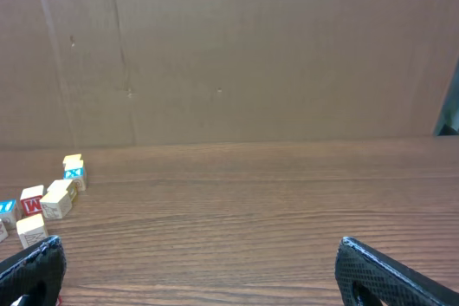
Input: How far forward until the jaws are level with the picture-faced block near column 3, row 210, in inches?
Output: 9.6 in ahead.
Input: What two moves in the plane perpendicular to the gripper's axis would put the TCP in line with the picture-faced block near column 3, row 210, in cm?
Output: Go 27.3 cm to the left and 16.8 cm down.
